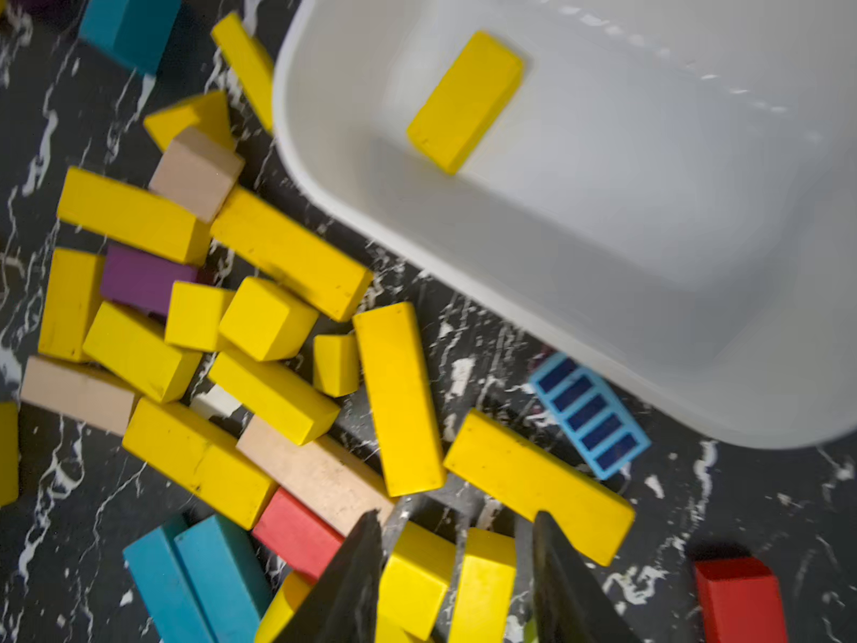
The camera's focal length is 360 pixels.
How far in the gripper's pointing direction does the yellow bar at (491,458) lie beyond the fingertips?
About 0.071 m.

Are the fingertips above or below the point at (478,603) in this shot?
In the shot, the fingertips are above the point at (478,603).

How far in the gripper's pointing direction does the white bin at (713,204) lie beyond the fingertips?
About 0.123 m.

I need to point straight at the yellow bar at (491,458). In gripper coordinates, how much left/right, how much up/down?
The gripper should go 0.016 m to the right and 0.048 m down.

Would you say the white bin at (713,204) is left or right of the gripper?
right

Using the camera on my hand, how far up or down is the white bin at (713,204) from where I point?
Moving 0.058 m up aligns it.

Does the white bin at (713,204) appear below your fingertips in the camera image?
No.

